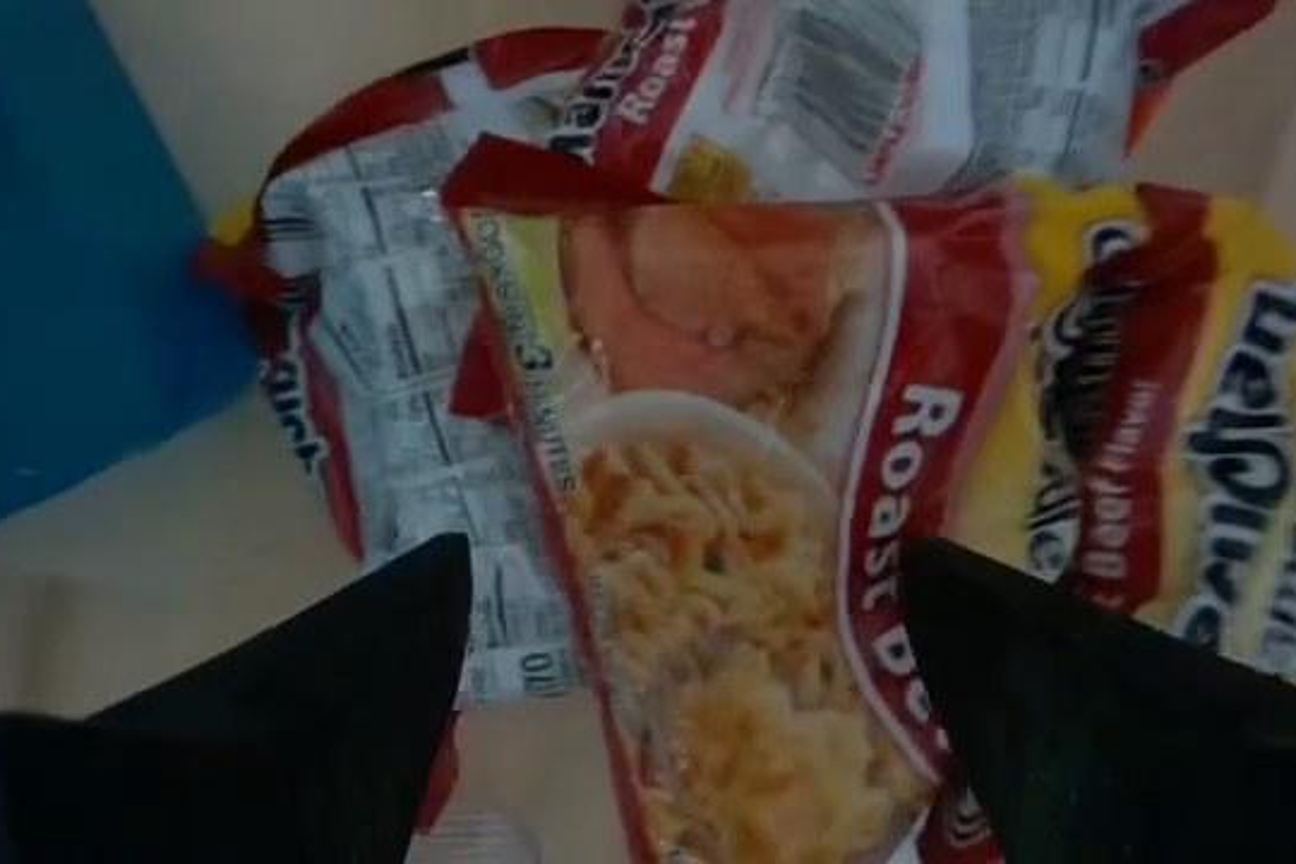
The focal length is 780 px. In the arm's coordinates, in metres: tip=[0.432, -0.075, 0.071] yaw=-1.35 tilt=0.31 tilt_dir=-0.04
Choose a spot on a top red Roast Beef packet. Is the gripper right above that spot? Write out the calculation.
Top red Roast Beef packet: at (742, 481)
Where the gripper would land: (699, 574)
Offset right in the image: about 0.005 m
Offset up in the image: about 0.013 m
Image right, in the arm's axes = (cos(yaw), sin(yaw)) = (cos(-1.35), sin(-1.35)) = (0.219, -0.976)
Image up, in the arm's axes = (-sin(yaw), cos(yaw)) = (0.976, 0.219)
Move = offset right * image right + offset up * image up = 0.005 * (0.219, -0.976) + 0.013 * (0.976, 0.219) = (0.014, -0.002) m
Goal = tip + move = (0.432, -0.075) + (0.014, -0.002) = (0.446, -0.077) m
Length of the move = sqrt(0.014^2 + (-0.002)^2) = 0.014 m
Lined up (within 0.02 m)? 0.014 < 0.02, so yes
